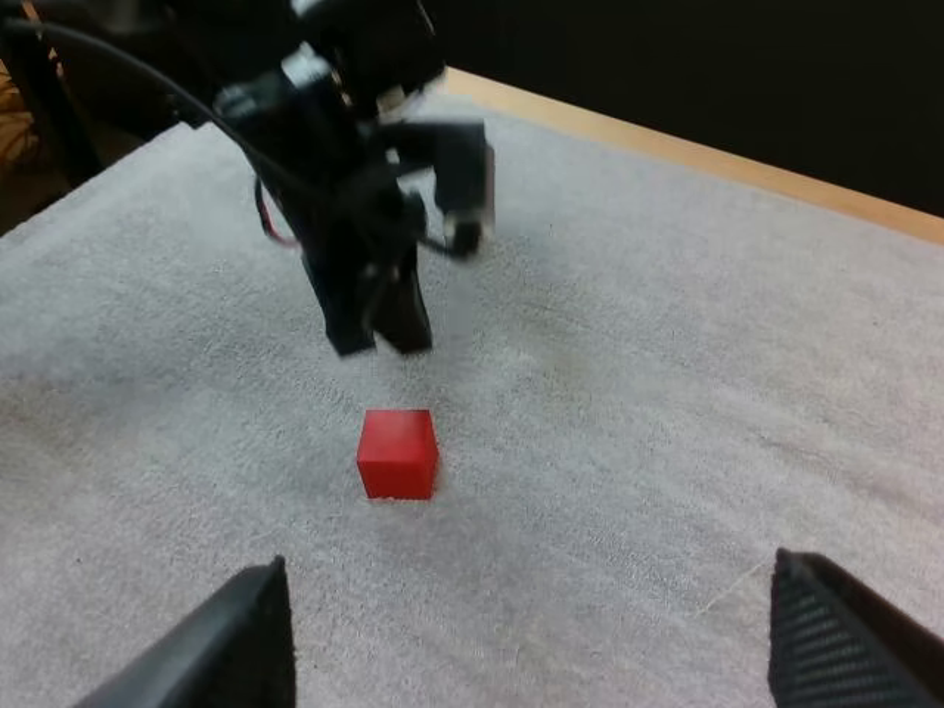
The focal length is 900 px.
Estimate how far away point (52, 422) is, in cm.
60.8
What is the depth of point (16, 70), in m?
1.468
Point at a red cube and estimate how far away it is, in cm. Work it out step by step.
Pixel: (398, 456)
Opposite edges: (397, 410), (397, 497)
Apparent size = 497 - 410 = 87 px
Actual size ~ 5.2 cm
Distance from the camera = focal length * actual size / apparent size = 900 * 5.2 / 87 = 53.8 cm
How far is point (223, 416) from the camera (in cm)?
59.9
